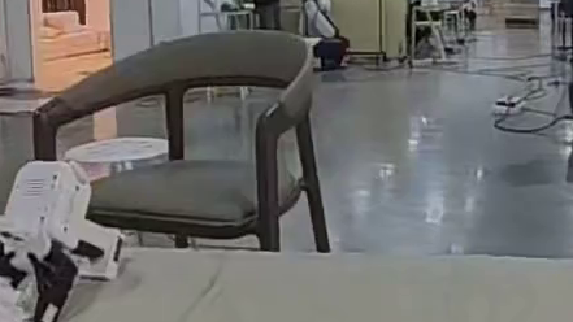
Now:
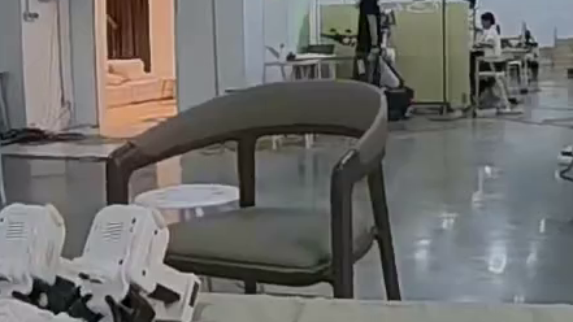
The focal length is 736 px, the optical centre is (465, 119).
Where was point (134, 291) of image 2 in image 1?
[56, 248]
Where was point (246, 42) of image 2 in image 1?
out of view
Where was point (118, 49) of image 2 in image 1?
[54, 2]
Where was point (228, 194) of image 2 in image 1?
[157, 147]
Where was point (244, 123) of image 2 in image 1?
[171, 76]
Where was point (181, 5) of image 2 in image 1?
out of view
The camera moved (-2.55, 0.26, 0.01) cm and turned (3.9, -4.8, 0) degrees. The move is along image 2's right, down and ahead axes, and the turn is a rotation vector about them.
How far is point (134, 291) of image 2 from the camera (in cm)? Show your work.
Same point in image 1: (56, 248)
Lens distortion: too large to triangulate
Estimated depth ≈ 88.4 cm
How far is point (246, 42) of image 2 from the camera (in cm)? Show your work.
Same point in image 1: out of view, so can't triangulate
Estimated depth ≈ 690.0 cm
